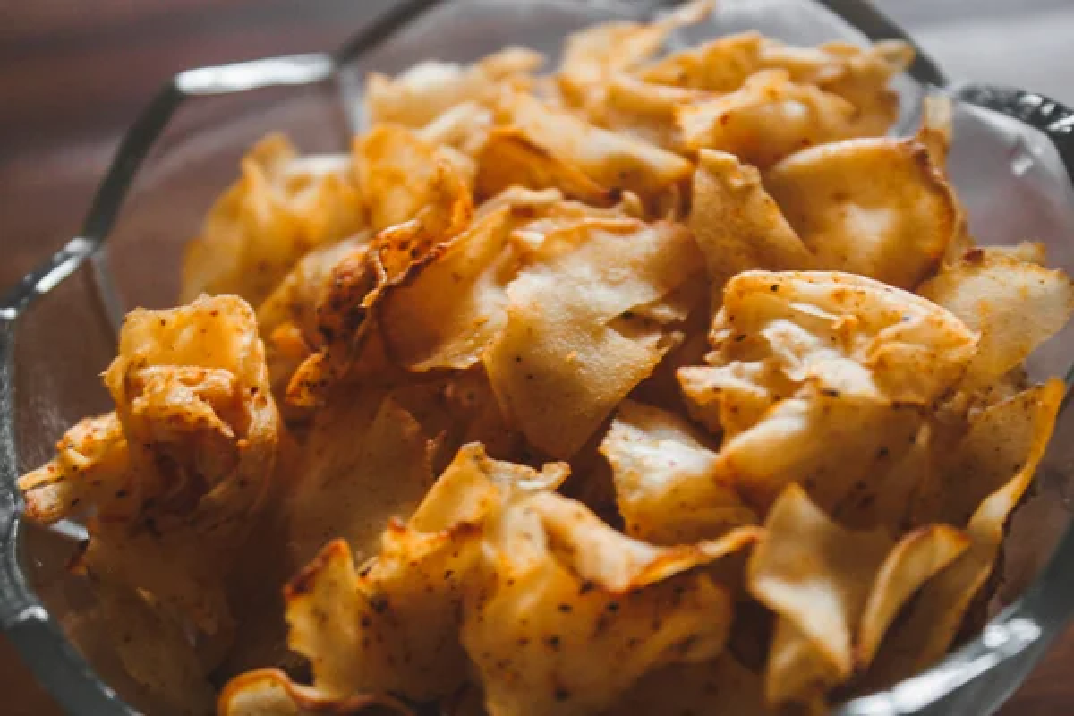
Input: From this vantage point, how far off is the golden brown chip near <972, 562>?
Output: approximately 21.8 cm
